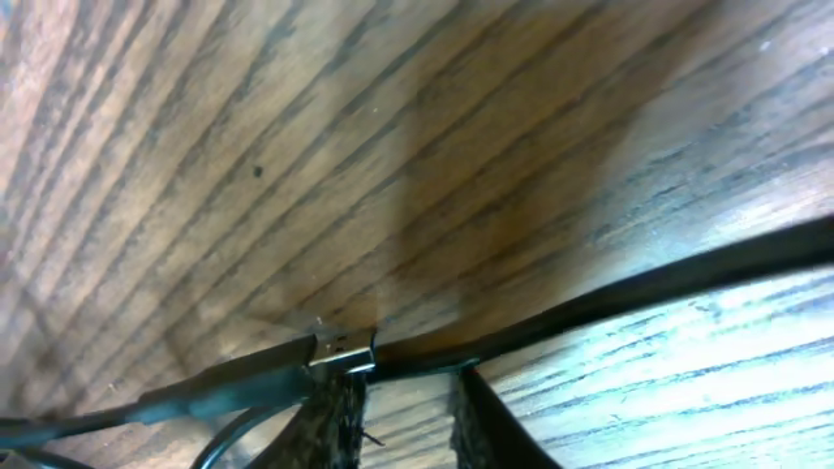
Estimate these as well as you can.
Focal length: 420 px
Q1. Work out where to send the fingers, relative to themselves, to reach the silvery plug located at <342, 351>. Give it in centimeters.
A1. left by 1.6, up by 0.7, forward by 0.4

